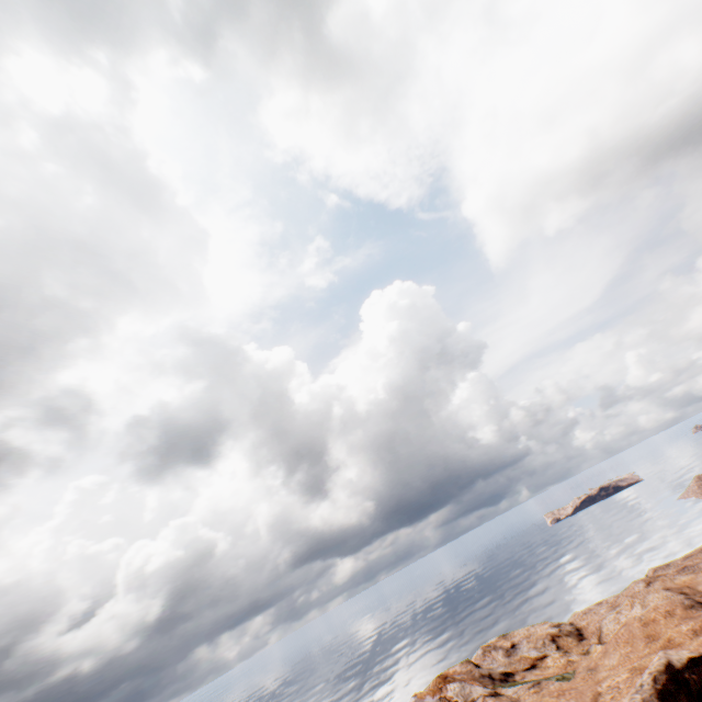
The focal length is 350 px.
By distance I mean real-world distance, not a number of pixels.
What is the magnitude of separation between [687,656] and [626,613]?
26077 mm

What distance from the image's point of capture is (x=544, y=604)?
79.7 metres

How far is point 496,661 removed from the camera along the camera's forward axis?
102 ft

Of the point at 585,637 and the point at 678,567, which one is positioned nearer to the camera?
the point at 585,637

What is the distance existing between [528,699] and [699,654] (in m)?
10.0

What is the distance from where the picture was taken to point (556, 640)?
33594 millimetres

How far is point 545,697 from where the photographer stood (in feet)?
64.8

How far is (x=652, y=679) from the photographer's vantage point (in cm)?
1370

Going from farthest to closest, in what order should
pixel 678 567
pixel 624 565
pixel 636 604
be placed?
pixel 624 565
pixel 678 567
pixel 636 604

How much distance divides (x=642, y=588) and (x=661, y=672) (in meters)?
30.0

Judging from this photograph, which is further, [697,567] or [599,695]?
[697,567]

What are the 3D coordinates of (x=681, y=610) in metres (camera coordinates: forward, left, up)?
(27.58, -25.98, -20.38)

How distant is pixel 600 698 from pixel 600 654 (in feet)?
48.9

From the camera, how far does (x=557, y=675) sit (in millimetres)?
26828

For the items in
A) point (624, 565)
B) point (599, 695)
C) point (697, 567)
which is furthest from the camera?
point (624, 565)

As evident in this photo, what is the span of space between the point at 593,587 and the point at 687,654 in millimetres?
81307

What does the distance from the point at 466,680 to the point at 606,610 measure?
21.1 m

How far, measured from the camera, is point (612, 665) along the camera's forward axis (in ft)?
84.4

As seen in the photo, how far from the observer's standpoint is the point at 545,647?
33.0m

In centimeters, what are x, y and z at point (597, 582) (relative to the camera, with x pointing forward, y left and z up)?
(7669, -5380, -5069)

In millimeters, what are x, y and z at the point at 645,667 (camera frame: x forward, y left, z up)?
(18016, -15116, -16242)

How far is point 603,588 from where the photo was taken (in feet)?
238
